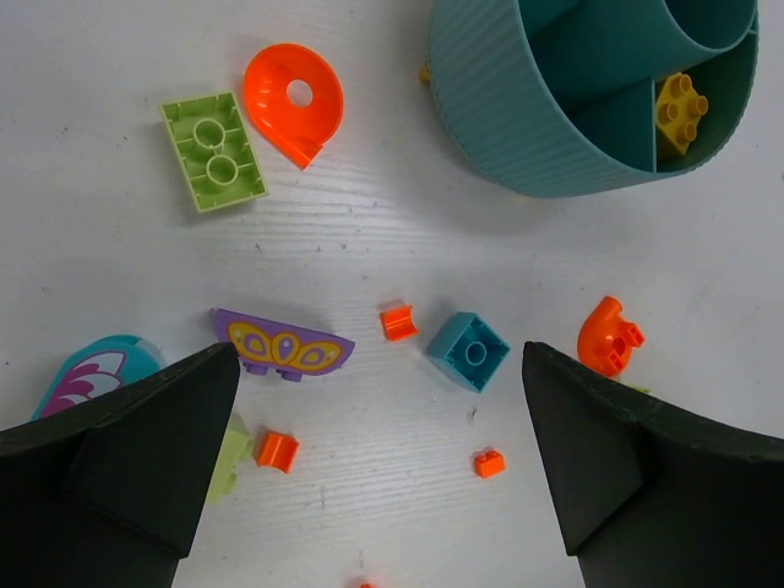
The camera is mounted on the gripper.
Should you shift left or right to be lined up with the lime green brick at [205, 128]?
left
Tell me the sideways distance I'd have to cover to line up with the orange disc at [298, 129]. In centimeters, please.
left 4.1 centimeters
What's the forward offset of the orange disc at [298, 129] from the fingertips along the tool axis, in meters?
0.132 meters
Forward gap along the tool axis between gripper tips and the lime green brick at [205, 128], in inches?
4.3 inches
